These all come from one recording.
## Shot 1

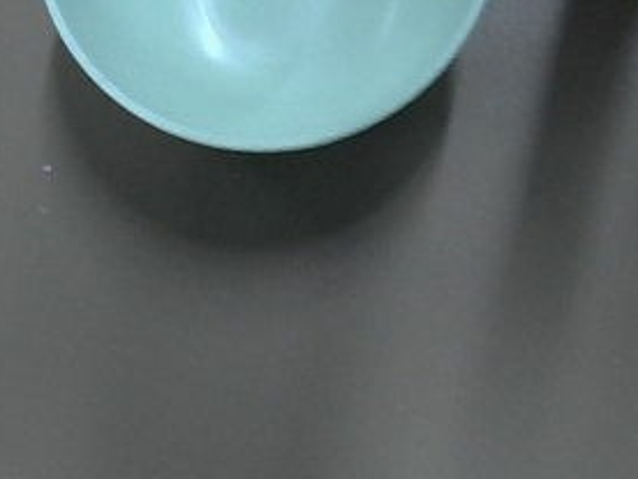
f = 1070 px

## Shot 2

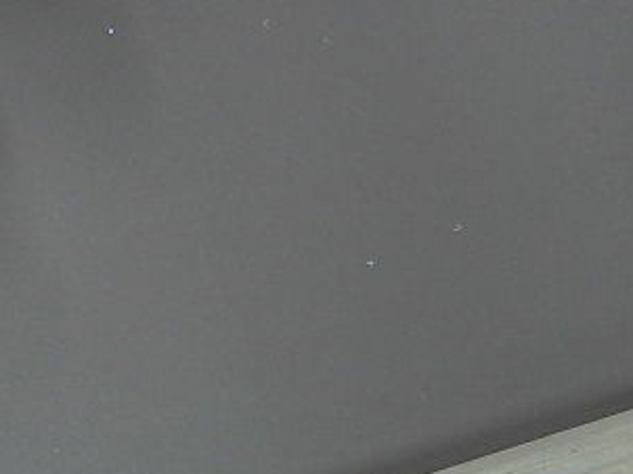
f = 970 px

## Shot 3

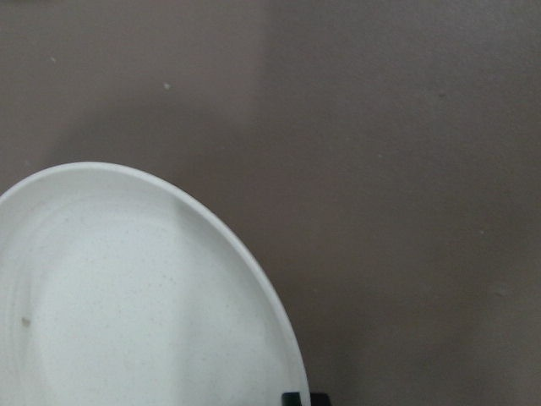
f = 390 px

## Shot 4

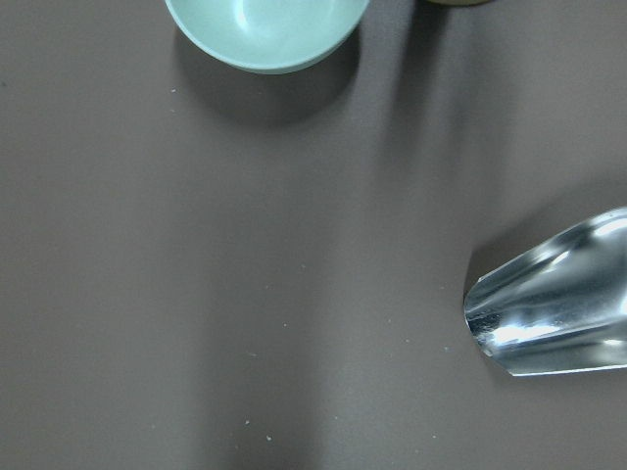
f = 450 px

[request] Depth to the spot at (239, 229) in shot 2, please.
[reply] Depth: 14.8 inches.
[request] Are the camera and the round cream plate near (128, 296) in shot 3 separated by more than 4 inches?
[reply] yes
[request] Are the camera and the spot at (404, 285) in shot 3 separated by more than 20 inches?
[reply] no
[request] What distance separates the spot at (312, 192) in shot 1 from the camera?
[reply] The spot at (312, 192) in shot 1 sits about 14.1 inches away.
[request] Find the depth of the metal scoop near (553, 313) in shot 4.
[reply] Somewhere near 11.9 inches.
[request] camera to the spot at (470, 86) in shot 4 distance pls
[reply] It's 12.4 inches away.
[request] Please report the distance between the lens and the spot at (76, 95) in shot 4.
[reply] Maybe 13.2 inches.
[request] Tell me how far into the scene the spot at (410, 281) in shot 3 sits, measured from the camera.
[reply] 8.0 inches, roughly.
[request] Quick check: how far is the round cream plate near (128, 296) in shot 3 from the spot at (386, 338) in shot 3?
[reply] roughly 5.4 inches
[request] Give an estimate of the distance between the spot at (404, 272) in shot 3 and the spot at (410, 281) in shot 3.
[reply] Looks like 0.2 inches.
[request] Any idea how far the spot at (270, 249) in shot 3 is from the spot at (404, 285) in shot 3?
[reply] Roughly 2.9 inches.
